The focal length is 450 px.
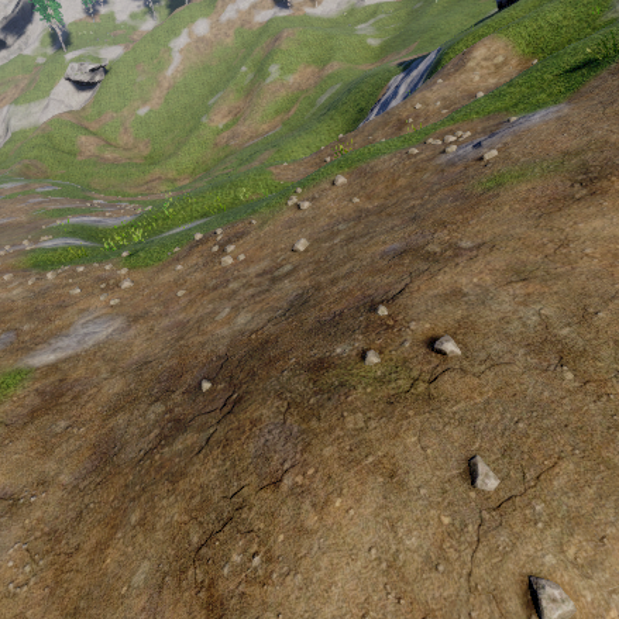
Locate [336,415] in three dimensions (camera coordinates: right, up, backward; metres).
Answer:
(0.22, -0.97, -4.24)

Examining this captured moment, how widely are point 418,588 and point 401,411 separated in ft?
4.31

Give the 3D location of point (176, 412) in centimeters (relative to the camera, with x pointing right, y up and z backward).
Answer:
(-177, -136, -580)

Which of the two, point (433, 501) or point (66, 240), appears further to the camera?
point (66, 240)

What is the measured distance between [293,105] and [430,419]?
56.5 metres

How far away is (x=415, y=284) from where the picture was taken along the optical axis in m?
5.78

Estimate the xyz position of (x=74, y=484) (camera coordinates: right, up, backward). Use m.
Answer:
(-3.12, -2.31, -5.65)

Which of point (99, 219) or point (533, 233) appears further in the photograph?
point (99, 219)

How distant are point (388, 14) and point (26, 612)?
77.6 metres

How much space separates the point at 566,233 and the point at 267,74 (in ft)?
200

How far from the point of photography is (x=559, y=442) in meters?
3.54

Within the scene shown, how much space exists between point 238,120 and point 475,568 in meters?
60.2

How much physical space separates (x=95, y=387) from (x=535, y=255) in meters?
6.81

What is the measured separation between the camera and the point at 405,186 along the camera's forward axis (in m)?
9.55

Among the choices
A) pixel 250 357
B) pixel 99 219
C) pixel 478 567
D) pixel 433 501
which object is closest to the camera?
pixel 478 567

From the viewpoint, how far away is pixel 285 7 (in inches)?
2768

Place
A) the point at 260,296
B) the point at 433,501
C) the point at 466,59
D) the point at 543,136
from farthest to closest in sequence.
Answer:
the point at 466,59 > the point at 543,136 > the point at 260,296 > the point at 433,501

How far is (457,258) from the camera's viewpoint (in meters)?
6.02

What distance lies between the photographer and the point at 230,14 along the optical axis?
70.3m

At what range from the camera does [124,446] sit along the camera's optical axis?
19.1 ft

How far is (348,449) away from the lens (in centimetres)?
395

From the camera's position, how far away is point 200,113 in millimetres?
60527

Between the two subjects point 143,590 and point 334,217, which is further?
point 334,217
